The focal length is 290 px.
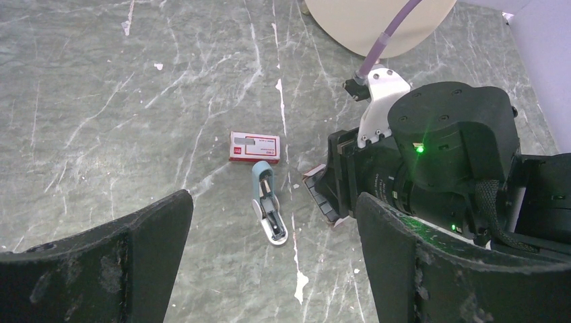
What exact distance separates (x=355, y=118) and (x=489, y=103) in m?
0.311

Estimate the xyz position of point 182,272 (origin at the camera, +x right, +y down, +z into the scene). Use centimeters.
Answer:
(-11.9, 12.7, 33.7)

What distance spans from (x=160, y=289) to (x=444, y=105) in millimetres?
193

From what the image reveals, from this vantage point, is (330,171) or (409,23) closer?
(330,171)

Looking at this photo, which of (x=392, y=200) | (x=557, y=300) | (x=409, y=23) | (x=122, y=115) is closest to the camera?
(x=557, y=300)

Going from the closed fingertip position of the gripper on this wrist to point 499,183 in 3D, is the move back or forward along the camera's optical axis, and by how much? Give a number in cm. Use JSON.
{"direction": "forward", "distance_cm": 3.6}

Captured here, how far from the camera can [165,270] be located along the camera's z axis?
0.387 feet

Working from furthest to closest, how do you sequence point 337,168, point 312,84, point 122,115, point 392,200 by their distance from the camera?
point 312,84
point 122,115
point 337,168
point 392,200

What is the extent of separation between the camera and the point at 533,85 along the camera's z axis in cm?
71.0

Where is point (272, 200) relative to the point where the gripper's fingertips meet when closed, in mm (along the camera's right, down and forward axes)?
(-10, 30, 224)

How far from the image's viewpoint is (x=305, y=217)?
40.1cm

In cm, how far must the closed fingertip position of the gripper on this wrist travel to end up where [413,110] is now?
12.4

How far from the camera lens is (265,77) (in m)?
0.458

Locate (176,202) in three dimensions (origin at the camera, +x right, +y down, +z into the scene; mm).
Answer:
(-48, 17, 128)

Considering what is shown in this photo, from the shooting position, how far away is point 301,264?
379 mm

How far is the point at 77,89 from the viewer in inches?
14.61

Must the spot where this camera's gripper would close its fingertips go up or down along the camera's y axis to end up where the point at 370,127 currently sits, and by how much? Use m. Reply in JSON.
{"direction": "up", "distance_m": 0.053}

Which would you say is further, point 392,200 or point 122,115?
point 122,115

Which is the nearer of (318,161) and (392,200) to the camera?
(392,200)

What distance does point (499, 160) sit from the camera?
0.575 feet

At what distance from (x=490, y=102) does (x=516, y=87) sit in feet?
2.034

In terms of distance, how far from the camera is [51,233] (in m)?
0.313

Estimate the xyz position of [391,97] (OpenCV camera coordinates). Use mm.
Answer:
(101, -62, 275)

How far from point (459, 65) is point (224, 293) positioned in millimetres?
626

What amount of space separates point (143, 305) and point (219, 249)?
26.5 cm

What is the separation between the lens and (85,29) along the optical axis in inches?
15.78

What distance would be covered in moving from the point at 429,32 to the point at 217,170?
35.3 centimetres
